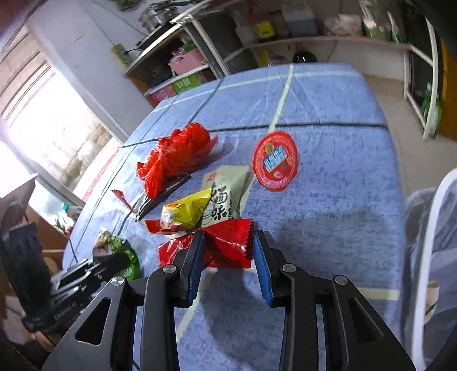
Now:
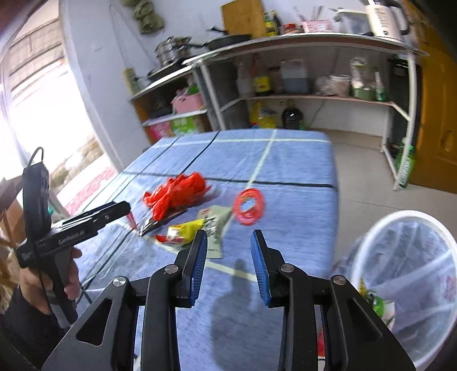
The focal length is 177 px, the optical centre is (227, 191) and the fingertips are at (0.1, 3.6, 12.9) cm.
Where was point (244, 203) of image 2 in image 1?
[268, 156]
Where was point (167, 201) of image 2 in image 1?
[160, 169]
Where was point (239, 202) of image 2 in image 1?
[260, 156]
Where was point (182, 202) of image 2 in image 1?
[181, 167]
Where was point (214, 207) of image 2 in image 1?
[225, 168]
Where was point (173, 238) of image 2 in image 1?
[166, 226]
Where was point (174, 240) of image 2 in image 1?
[168, 230]
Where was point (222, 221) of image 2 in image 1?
[237, 191]
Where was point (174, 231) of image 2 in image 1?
[168, 213]
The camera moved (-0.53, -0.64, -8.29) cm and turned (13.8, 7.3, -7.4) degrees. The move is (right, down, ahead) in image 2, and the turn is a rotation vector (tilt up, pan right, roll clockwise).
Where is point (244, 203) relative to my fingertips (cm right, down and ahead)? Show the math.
Match in image 1: (268, 156)
Lens distortion: small
Corrected for the turn = (268, 156) rotated by (-13.8, -7.3, 7.4) degrees = (246, 203)
Disparity in x = 246 - 244 = 2 px, too small to triangulate
Estimated depth ≈ 22.3 cm
Right of the camera = (x - centre x) × depth / focal length = (244 - 227) × 22.3 / 177 = 2.1 cm
Down from the camera = (y - centre y) × depth / focal length = (203 - 191) × 22.3 / 177 = 1.5 cm
From the fingertips = (right, down, depth) - fingertips = (2.1, 1.5, 22.3) - (0.1, 3.6, 12.9) = (2.0, -2.1, 9.4) cm
Between the fingers? no
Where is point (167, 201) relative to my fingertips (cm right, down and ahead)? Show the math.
Match in image 1: (160, 169)
Lens distortion: small
Corrected for the turn = (160, 169) rotated by (-13.8, -7.3, 7.4) degrees = (134, 201)
Disparity in x = 134 - 167 = -33 px
Pixels from centre = 134 - 227 = -93 px
Depth = (focal length × move right - pixels from centre × move ahead) / disparity = (177 × (-0.53) - (-93) × (-8.29)) / (-33) = (-93.81 - 770.97) / (-33) = -864.78 / (-33) = 26.2 cm
Right of the camera ≈ -9.3 cm
Down from the camera ≈ 1.4 cm
From the fingertips = (right, down, depth) - fingertips = (-9.3, 1.4, 26.2) - (0.1, 3.6, 12.9) = (-9.4, -2.2, 13.3) cm
Between the fingers? no
